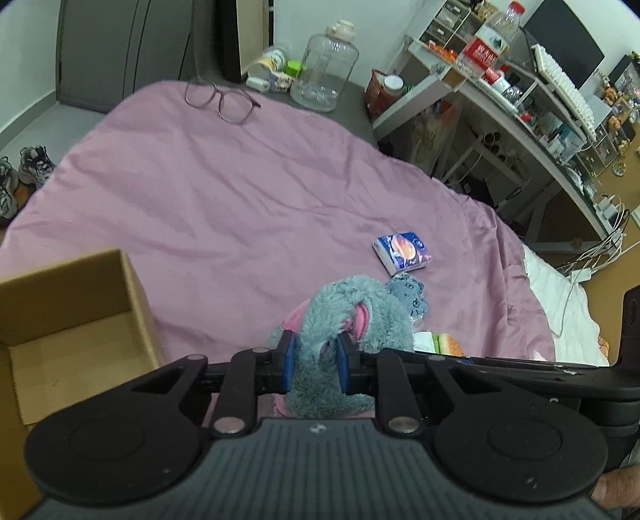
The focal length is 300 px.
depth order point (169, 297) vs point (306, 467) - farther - point (169, 297)
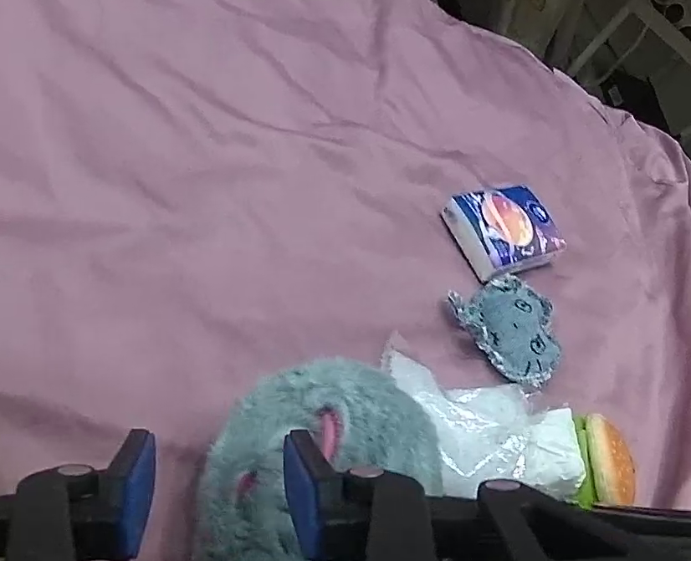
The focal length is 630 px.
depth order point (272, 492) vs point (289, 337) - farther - point (289, 337)
